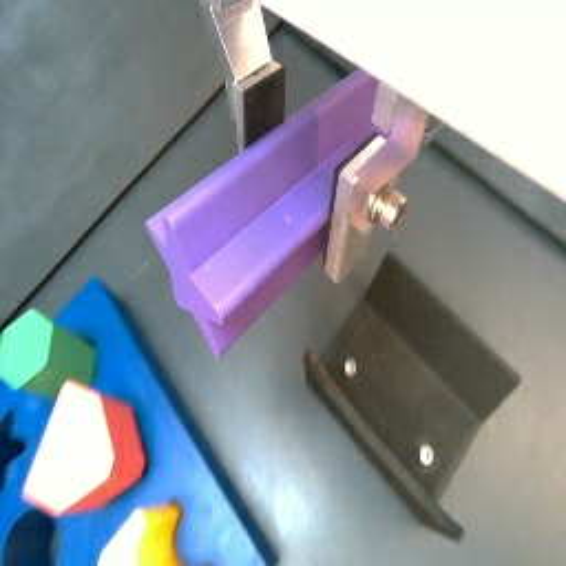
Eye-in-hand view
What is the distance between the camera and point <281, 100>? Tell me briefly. The range from the camera to point <281, 100> is 15.0 cm.
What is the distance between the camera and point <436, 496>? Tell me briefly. The range from the camera to point <436, 496> is 26.0 cm.
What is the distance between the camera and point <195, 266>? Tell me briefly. The range from the camera to point <195, 266> is 11.5 cm.
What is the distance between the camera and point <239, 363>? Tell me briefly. The range from the camera to point <239, 363> is 31.4 cm.
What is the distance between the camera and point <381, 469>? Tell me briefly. The range from the camera to point <381, 469> is 25.3 cm.
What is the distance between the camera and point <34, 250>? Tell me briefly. The range from the camera to point <34, 250> is 34.7 cm.
